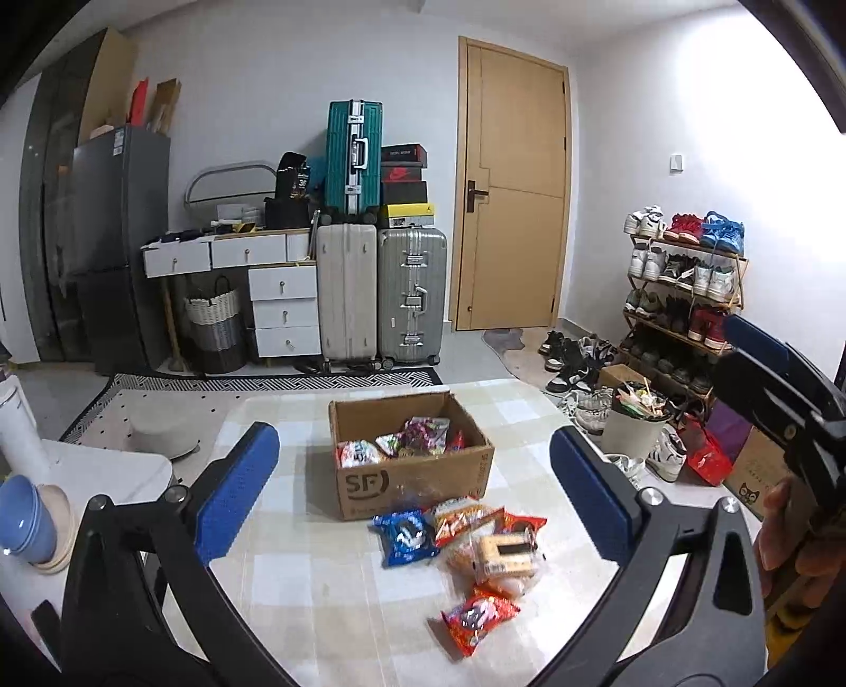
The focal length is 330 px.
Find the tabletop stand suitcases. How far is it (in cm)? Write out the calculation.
Location: (381, 296)
Edges: (412, 225), (412, 364)
Apparent size = 364 - 225 = 139 px
True size ≈ 76.7 cm
Distance from the camera = focal length × true size / apparent size = 330 × 76.7 / 139 = 182.1 cm
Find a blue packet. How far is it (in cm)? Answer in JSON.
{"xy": [405, 537], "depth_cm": 37.5}
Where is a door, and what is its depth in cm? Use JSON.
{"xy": [513, 196], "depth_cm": 220.7}
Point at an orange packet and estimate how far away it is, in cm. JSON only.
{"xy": [460, 521], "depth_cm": 36.6}
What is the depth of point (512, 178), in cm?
215.5
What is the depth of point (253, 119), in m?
1.559
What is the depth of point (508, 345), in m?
2.194
